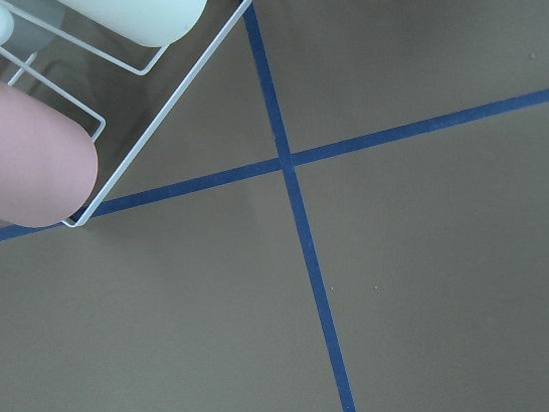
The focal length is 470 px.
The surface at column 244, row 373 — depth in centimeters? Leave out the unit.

37.3

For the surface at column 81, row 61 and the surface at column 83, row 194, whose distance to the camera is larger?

surface at column 81, row 61

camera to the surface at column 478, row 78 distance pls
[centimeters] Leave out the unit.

36.2

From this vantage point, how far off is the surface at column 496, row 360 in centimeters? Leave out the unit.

37.0

